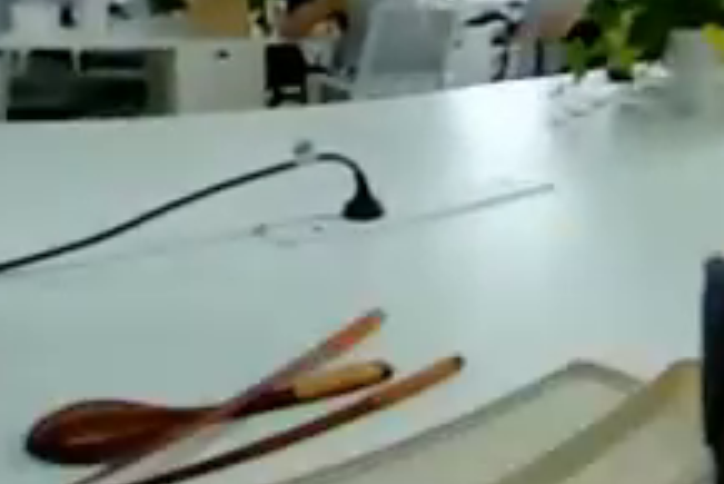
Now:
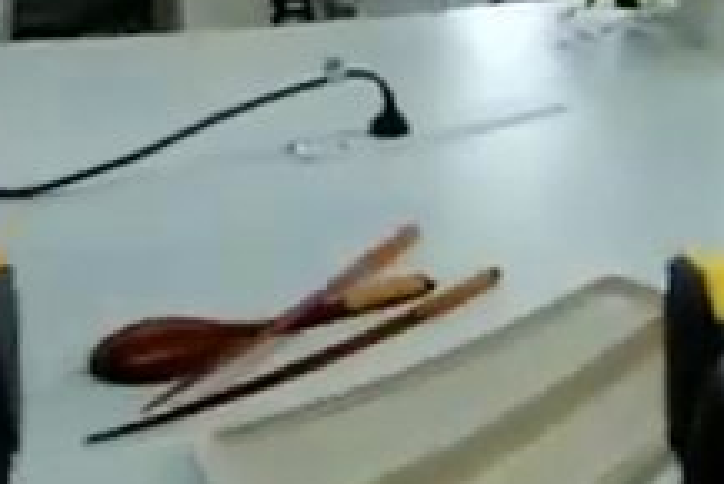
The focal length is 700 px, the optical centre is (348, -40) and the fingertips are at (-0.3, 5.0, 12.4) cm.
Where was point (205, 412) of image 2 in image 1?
out of view
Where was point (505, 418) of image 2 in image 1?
out of view
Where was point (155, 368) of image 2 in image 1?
[89, 450]
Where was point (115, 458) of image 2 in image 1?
out of view
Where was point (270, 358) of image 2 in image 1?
[210, 444]
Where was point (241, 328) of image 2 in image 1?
[183, 413]
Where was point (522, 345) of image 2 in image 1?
[480, 433]
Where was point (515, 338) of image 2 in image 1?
[473, 426]
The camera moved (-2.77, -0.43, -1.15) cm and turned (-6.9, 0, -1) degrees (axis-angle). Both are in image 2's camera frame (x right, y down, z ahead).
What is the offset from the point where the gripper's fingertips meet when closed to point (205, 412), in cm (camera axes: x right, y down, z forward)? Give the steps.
Match in image 1: out of view, so can't triangulate
Estimated depth ≈ 24.1 cm
Right of the camera ≈ -5.9 cm
Down from the camera ≈ 18.6 cm
Offset = (right, down, depth) - fingertips = (-5.9, 18.6, 24.1) - (-0.3, 5.0, 12.4) = (-5.6, 13.6, 11.7) cm
Between the fingers? no
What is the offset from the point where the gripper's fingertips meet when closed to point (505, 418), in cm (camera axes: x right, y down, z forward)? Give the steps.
Match in image 1: out of view, so can't triangulate
Estimated depth ≈ 23.4 cm
Right of the camera ≈ 6.4 cm
Down from the camera ≈ 18.6 cm
Offset = (right, down, depth) - fingertips = (6.4, 18.6, 23.4) - (-0.3, 5.0, 12.4) = (6.7, 13.6, 11.0) cm
Between the fingers? no
